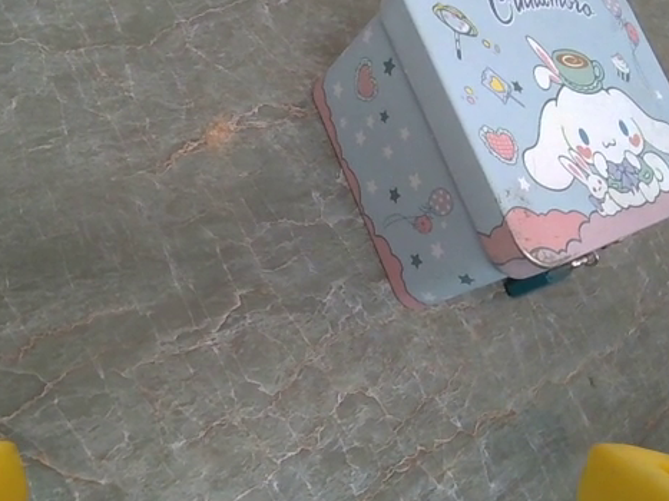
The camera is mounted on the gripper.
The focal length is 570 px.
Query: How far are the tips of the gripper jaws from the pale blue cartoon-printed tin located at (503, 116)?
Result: 175 mm
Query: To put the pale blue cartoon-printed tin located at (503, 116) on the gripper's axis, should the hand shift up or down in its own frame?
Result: up
